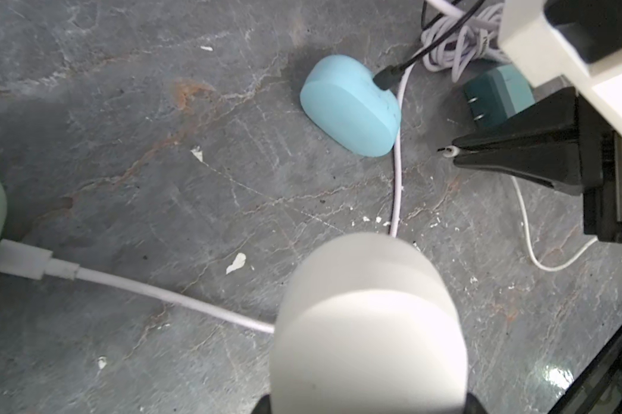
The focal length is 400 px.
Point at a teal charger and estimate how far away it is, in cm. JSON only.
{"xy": [355, 110], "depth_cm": 21.1}
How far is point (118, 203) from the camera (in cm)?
17.5
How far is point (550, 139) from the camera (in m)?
0.22
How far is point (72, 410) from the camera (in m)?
0.16
